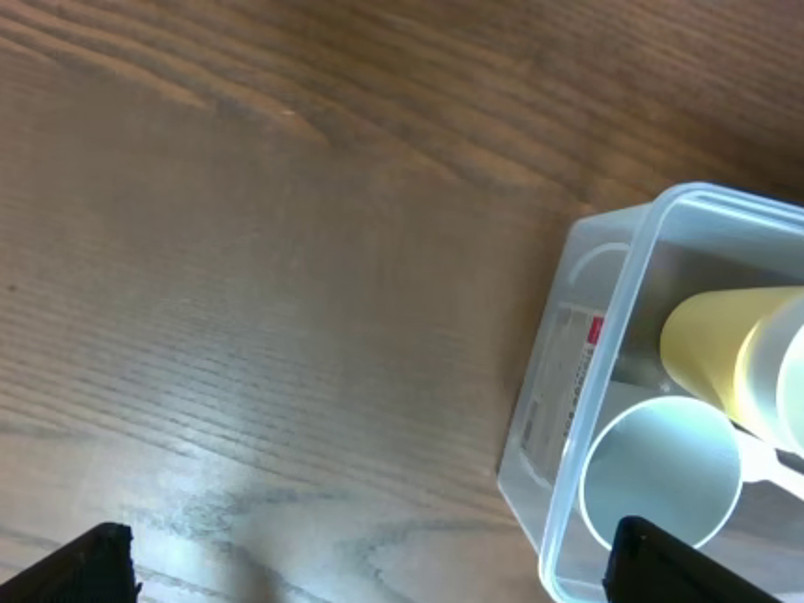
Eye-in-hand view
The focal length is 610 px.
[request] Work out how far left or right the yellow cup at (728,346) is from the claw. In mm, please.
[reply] 167 mm right, roughly.
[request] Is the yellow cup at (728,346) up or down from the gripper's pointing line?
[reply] Go down.
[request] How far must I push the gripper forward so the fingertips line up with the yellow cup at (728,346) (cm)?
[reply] Roughly 17.1 cm ahead of the tips.
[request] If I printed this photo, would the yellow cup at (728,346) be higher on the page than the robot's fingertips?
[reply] Yes.
